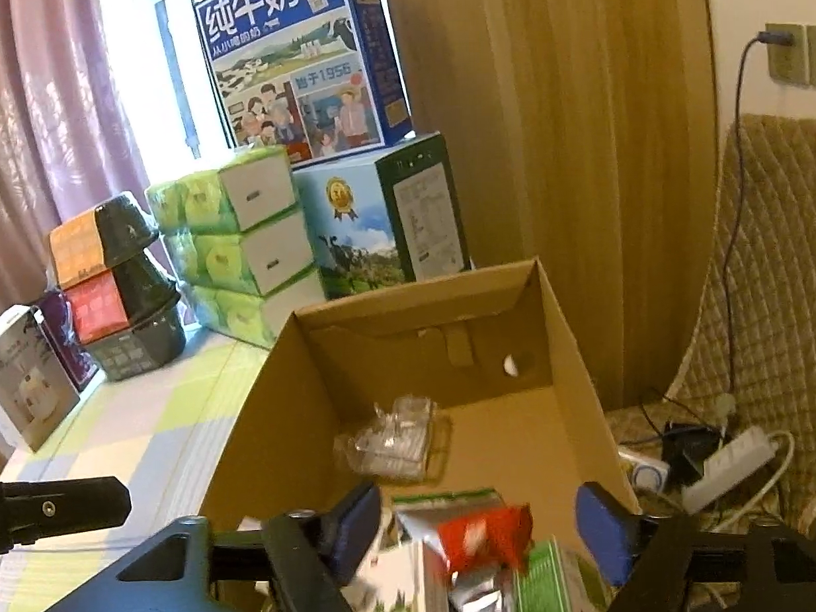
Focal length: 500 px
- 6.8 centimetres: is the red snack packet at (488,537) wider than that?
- No
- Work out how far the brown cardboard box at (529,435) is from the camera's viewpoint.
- 41.8 centimetres
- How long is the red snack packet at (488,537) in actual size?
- 4.9 centimetres
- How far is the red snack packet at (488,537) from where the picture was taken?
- 26.1 centimetres
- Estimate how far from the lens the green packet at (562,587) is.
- 23.4 centimetres
